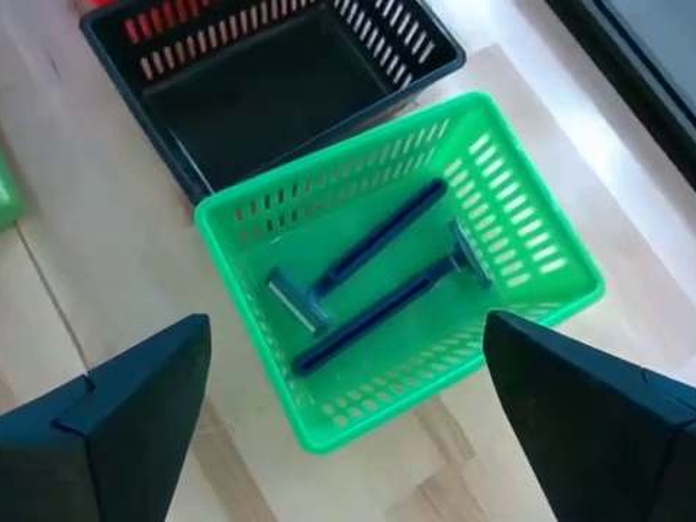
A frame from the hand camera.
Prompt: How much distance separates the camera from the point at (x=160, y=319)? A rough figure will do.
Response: 23 centimetres.

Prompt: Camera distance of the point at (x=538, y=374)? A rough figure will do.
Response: 9 centimetres.

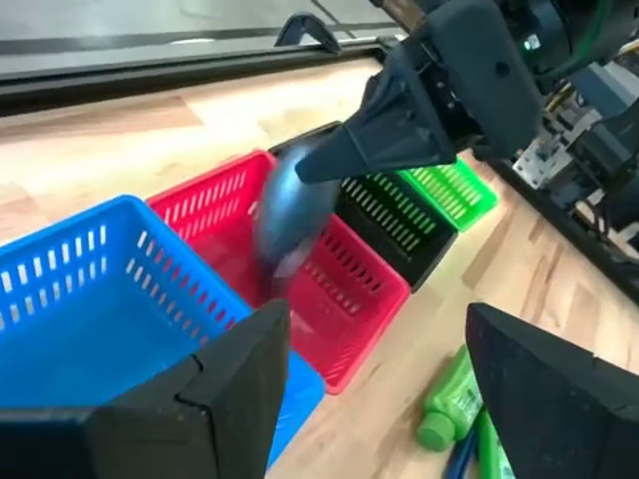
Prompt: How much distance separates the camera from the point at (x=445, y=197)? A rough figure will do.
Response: 50 centimetres.

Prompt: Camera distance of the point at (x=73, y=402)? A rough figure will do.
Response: 22 centimetres.

